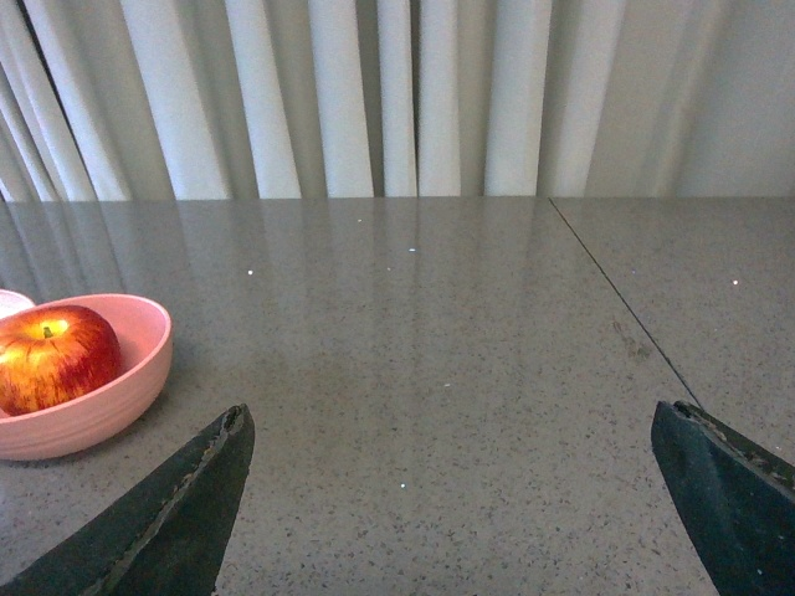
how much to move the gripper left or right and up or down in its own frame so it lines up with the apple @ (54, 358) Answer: Left: 8.1 inches, then down: 3.9 inches
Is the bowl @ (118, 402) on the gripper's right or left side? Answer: Left
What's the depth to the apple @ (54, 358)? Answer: 11.1 inches
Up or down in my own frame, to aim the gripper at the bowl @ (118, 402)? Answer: Down
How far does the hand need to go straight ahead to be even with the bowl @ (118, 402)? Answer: 5.3 inches
